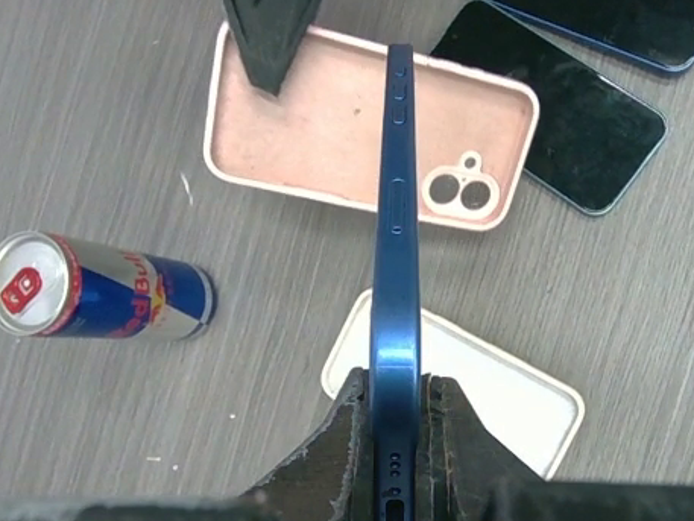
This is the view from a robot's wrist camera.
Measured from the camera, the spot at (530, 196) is 38.6 cm away.
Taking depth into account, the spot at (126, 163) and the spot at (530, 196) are 29.0 cm apart.
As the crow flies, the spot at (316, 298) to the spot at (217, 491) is 14.4 cm.
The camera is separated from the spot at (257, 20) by 28.0 cm.
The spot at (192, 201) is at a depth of 47.1 cm.
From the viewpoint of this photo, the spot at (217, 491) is 43.6 cm away.
